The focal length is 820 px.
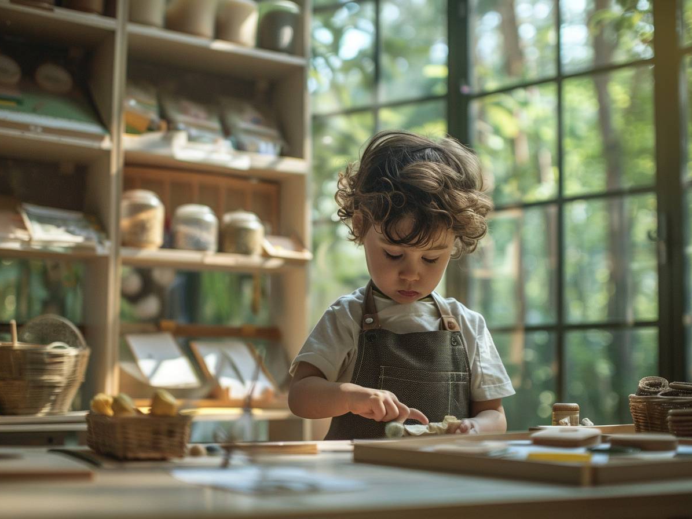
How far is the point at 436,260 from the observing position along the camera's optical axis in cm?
158

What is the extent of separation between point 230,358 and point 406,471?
1.93 meters

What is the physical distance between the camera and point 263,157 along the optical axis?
9.13ft

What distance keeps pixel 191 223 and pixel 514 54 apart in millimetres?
1262

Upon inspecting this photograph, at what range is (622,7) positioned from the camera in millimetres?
2601

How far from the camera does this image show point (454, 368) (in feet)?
5.31

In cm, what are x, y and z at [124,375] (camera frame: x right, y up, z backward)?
(-70, -37, -259)

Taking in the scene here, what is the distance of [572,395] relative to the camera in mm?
2636

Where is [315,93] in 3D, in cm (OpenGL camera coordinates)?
(-12, 67, -330)

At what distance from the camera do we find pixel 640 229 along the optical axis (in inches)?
98.8

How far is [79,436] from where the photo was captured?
2.43m

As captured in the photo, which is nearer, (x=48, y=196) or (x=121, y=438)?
(x=121, y=438)

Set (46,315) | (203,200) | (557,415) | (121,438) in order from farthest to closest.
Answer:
1. (203,200)
2. (46,315)
3. (557,415)
4. (121,438)

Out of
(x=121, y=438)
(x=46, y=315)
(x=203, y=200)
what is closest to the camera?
(x=121, y=438)

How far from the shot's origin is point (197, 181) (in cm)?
292

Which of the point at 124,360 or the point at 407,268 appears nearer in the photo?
the point at 407,268

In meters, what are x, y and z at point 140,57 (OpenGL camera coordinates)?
(-0.72, 0.71, -2.85)

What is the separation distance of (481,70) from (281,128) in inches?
30.1

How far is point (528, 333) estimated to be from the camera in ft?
9.04

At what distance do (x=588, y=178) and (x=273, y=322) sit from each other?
49.0 inches

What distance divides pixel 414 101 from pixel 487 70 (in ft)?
0.95

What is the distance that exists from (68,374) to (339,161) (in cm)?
139

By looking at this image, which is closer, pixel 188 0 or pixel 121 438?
pixel 121 438
